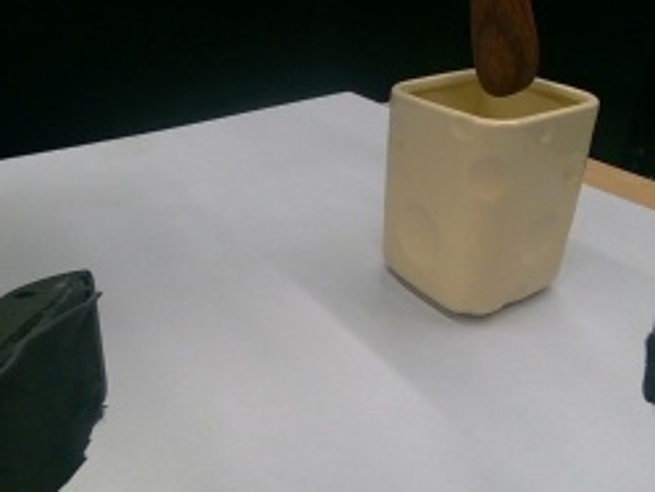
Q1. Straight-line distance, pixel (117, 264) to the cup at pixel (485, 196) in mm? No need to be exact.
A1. 223

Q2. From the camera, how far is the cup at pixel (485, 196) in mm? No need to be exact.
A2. 262

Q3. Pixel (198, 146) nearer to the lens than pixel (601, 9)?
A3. yep

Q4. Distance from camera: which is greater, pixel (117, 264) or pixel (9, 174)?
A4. pixel (9, 174)

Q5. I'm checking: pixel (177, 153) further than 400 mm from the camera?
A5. yep

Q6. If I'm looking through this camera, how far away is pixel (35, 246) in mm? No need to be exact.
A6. 370

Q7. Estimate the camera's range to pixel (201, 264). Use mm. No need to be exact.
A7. 351

